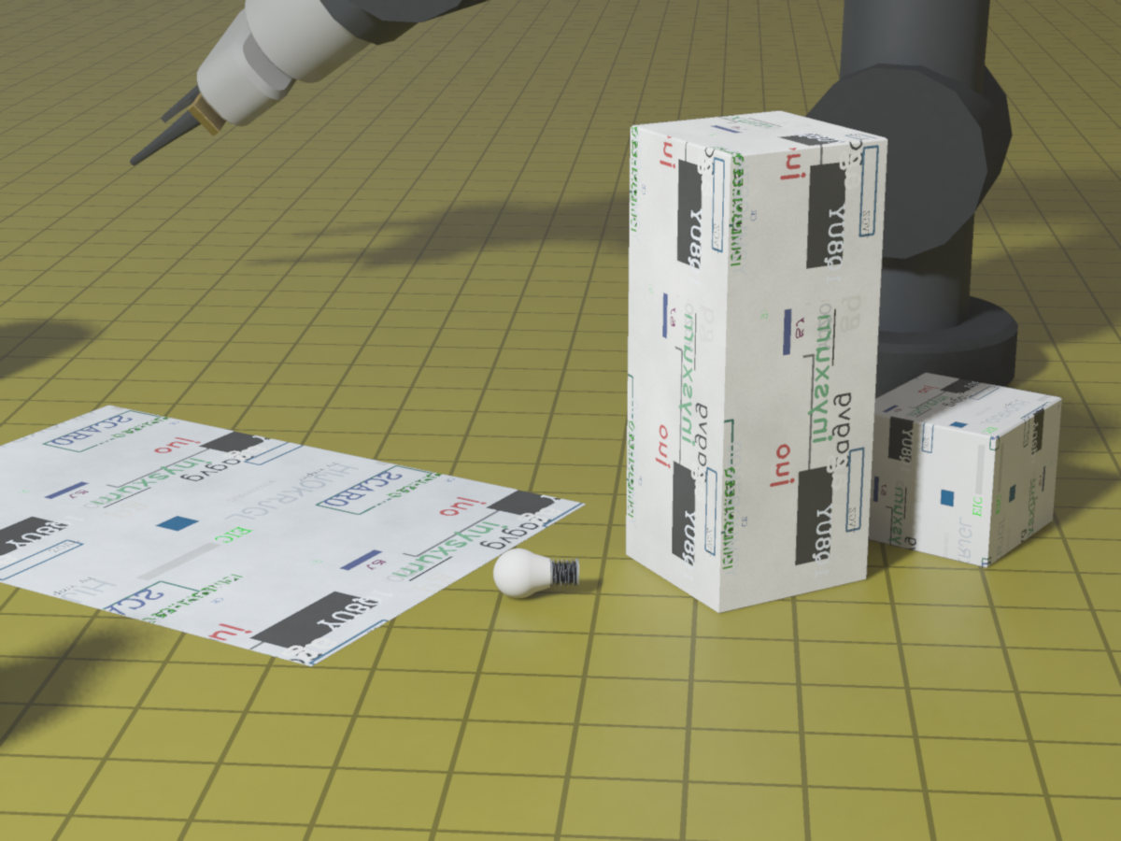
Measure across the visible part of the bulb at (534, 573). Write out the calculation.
Real size ~ 3.6 cm
Edges: (493, 573), (578, 573)
Size in the image = 578 - 493 = 85 px
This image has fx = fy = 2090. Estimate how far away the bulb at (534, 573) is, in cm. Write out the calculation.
Distance = focal length * real size / size in the image = 2090 * 3.6 / 85 = 88.5 cm
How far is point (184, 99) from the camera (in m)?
1.293
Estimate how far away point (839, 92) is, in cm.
108.9
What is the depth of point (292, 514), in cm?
96.6
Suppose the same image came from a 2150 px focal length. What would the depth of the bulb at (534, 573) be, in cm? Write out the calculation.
Distance = focal length * real size / size in the image = 2150 * 3.6 / 85 = 91.1 cm
